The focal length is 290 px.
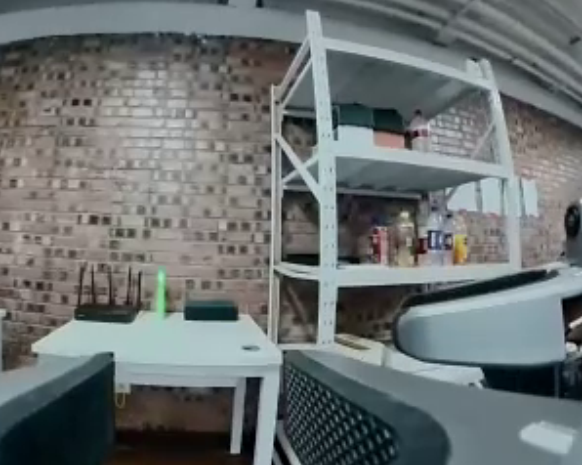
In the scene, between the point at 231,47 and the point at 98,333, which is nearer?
the point at 98,333

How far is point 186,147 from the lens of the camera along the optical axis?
4.597 feet

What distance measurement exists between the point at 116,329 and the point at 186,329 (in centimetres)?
27.6

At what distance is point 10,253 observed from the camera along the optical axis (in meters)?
1.06

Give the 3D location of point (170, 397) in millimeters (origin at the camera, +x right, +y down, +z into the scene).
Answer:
(-557, 851, 1299)

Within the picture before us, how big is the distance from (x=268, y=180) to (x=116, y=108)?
2.996 ft

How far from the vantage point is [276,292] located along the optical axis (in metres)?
1.44

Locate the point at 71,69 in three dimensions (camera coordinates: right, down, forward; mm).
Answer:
(-1183, -936, 1197)

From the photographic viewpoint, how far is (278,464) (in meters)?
1.17

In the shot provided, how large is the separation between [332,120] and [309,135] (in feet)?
1.94

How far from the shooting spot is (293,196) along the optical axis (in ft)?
5.14

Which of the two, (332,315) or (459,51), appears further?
(459,51)

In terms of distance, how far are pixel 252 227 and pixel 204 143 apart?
0.51 m

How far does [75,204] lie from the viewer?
1195 millimetres

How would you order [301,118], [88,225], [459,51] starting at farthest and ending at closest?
[459,51] → [301,118] → [88,225]

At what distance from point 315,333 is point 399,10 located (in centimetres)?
197.0

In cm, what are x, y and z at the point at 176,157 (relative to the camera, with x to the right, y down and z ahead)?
(-56.8, -38.6, 138.2)

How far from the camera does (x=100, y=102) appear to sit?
1254 millimetres

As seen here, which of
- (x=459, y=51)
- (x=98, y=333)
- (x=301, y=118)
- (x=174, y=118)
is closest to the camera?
(x=98, y=333)

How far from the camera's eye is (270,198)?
1.53m

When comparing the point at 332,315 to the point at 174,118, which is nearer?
the point at 332,315

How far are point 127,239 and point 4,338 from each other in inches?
35.08

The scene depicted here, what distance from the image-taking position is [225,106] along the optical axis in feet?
4.86
